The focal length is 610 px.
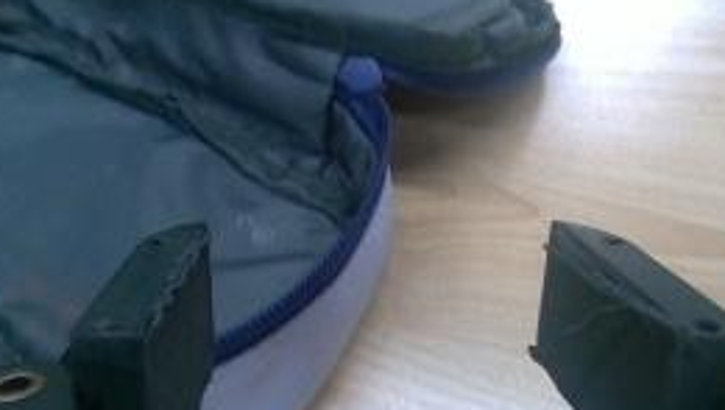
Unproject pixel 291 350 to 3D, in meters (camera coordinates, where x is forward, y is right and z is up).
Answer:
(0.130, -0.016, -0.031)

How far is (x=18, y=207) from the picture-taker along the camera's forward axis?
0.186m

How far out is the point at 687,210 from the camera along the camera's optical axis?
0.615 ft

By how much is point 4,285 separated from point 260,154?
0.278 ft

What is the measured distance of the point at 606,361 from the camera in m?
0.081

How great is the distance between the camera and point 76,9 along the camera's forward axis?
0.227m

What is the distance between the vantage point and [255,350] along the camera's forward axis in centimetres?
12.1

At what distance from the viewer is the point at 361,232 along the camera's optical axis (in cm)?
13.5

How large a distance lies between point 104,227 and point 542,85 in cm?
15.7

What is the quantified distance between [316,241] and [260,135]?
0.044m

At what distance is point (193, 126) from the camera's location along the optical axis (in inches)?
7.90

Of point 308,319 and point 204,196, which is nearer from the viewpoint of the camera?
point 308,319

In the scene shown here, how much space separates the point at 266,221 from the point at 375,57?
0.187 feet

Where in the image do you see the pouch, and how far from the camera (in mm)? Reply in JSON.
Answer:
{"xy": [54, 163], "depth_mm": 198}

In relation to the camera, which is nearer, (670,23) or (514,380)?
(514,380)

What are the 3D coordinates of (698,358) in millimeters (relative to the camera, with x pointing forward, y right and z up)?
(67, 36, -17)

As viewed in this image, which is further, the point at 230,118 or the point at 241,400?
the point at 230,118

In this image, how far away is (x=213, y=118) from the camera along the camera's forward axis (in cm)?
20.2
